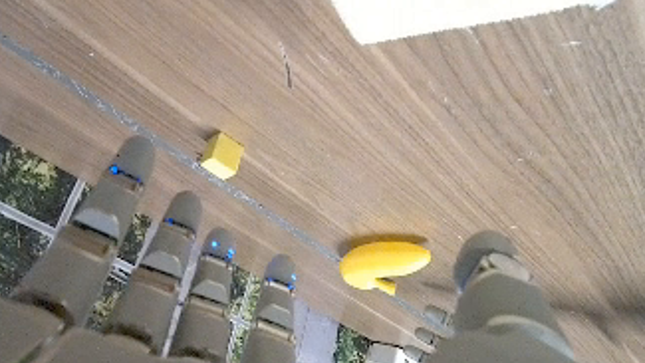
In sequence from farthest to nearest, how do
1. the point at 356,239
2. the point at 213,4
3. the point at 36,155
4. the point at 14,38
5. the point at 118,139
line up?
the point at 36,155 > the point at 356,239 > the point at 118,139 > the point at 14,38 > the point at 213,4

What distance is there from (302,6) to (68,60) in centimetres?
21.7

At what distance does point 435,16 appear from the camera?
20.2cm

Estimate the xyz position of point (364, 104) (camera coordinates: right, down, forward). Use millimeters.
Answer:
(24, -44, 298)

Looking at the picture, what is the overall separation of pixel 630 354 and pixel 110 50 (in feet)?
2.127

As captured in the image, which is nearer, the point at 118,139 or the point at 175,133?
the point at 175,133

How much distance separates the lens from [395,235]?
45.5 cm

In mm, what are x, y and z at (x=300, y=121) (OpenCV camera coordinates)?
(-18, -39, 335)

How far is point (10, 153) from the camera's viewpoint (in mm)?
541

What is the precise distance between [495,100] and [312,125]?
12.3cm

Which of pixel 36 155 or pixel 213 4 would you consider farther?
pixel 36 155

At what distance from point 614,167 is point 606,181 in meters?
0.015

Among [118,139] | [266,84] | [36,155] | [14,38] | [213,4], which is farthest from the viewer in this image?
[36,155]

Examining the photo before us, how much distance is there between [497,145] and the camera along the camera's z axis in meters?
0.299

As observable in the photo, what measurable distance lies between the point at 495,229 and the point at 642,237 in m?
0.094

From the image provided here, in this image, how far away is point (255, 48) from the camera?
281 mm

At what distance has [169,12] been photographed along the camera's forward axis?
0.898ft

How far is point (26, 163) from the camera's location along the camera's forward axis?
21.77 inches

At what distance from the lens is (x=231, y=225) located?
579mm

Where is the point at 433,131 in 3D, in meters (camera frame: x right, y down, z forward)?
(0.069, -0.027, 0.302)

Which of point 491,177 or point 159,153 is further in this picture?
point 159,153

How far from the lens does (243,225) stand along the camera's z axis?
566mm

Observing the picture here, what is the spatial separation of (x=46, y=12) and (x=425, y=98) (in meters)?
0.261
